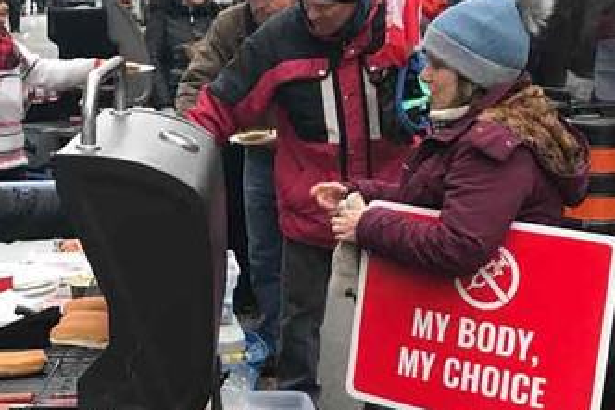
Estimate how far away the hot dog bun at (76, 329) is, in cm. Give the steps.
Endpoints: (52, 331), (109, 335)
True span ≈ 11.5 cm
Apparent span = √((109 - 52)² + (335 - 331)²) = 57 px
Focal length ≈ 1110 px
Depth = focal length × true span / apparent span = 1110 × 11.5 / 57 = 223.9 cm
